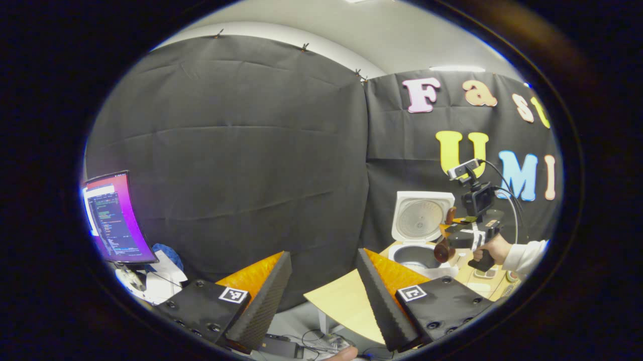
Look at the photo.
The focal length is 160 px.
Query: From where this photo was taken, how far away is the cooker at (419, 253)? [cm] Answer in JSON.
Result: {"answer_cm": 56.3}
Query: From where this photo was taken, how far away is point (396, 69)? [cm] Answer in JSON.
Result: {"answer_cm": 211.1}
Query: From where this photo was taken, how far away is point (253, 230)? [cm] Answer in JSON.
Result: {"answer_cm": 68.5}
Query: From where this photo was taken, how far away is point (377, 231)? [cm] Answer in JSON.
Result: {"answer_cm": 118.8}
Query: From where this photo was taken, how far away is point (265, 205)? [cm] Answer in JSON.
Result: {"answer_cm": 72.3}
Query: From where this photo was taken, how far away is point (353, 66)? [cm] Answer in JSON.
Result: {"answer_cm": 176.7}
